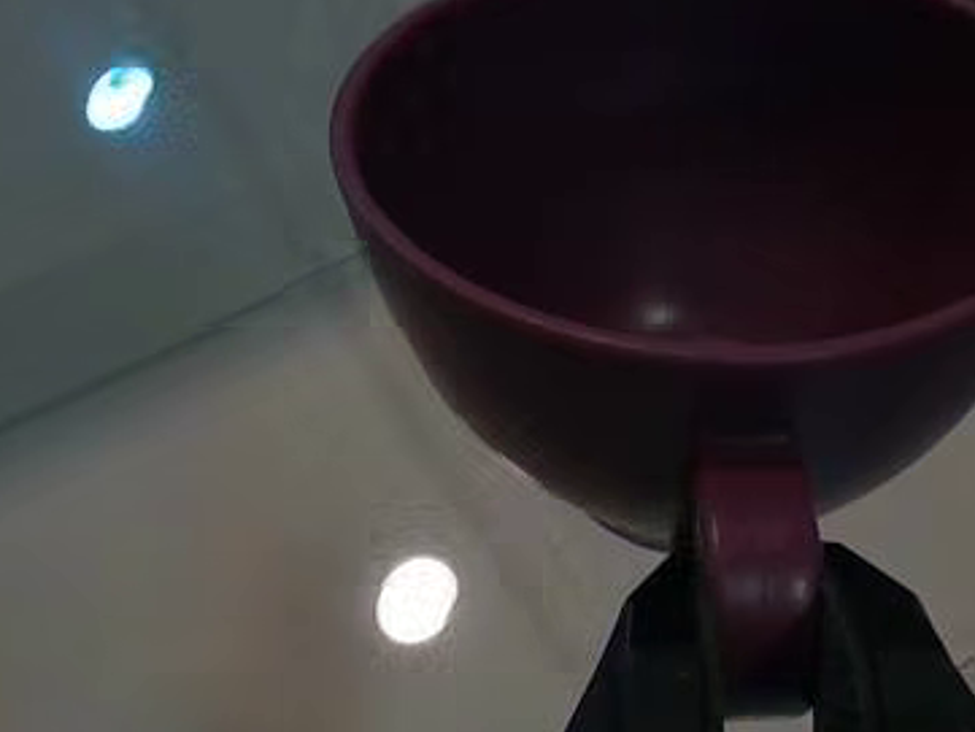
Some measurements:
<question>Considering only the purple cup and the cup handle, is the cup handle in the foreground or the background?</question>
<answer>the foreground</answer>
<question>With fake shallow focus locked on the nearest part of the scene, which of the purple cup or the cup handle would look softer?</question>
<answer>the purple cup</answer>
<question>If the image is split into two equal columns numbered 0 and 1 from the left, which holds the cup handle, column 0 or column 1?</question>
<answer>column 1</answer>
